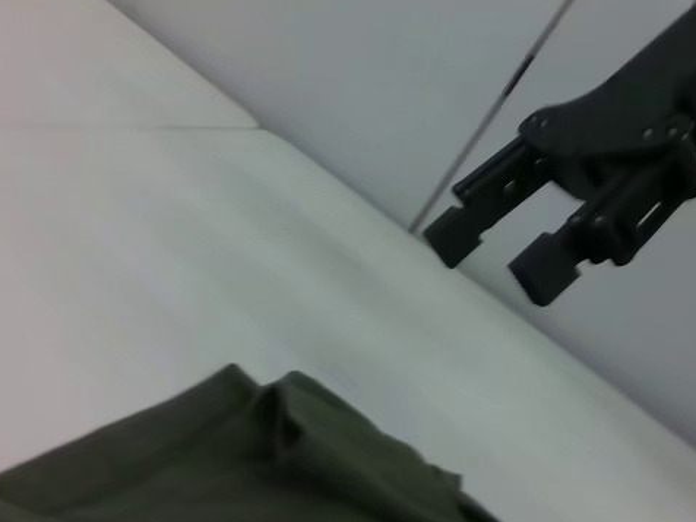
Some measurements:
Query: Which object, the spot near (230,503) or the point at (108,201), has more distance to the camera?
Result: The point at (108,201).
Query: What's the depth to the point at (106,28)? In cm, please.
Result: 85.0 centimetres.
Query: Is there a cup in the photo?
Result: No, there is no cup in view.
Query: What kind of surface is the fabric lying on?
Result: It is lying on a plain, smooth white surface.
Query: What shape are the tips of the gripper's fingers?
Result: Blocky, with squared-off ends
